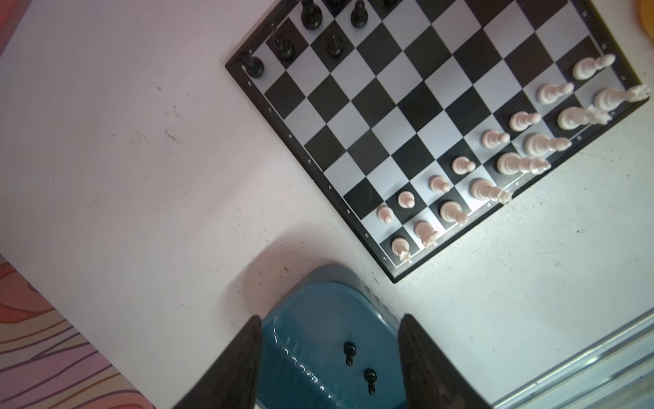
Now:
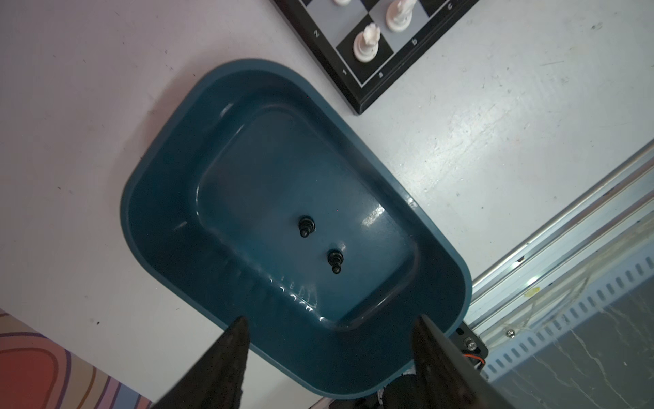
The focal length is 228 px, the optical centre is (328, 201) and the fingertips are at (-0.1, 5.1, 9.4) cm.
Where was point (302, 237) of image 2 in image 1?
[345, 357]
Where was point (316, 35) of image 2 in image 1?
[366, 236]
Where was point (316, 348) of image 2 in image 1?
out of view
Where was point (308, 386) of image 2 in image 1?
out of view
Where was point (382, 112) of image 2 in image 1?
[412, 277]
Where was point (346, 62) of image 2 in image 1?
[386, 253]
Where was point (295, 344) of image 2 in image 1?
out of view
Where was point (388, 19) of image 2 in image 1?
[417, 232]
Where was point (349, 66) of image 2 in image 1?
[388, 255]
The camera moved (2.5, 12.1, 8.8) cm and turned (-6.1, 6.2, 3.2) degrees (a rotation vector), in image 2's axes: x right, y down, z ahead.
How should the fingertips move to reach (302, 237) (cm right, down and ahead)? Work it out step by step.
Match in image 1: (345, 357)
Lens distortion: small, but non-square pixels can throw off triangulation
Depth by eye ~ 22.5 cm
Right of the camera ~ -2.5 cm
Down from the camera ~ 3.4 cm
Offset = (right, down, depth) - fingertips = (-2.5, 3.4, 22.5) - (-0.1, 5.1, 9.4) = (-2.4, -1.7, 13.1) cm
Between the fingers? no
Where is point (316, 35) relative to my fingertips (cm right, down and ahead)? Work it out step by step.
Match in image 1: (366, 236)
Lens distortion: small, but non-square pixels can throw off triangulation
Depth by eye ~ 16.7 cm
Right of the camera ~ -0.8 cm
Down from the camera ~ -11.3 cm
Offset = (right, down, depth) - fingertips = (-0.8, -11.3, 16.7) - (-0.1, 5.1, 9.4) = (-0.7, -16.4, 7.3) cm
Between the fingers? no
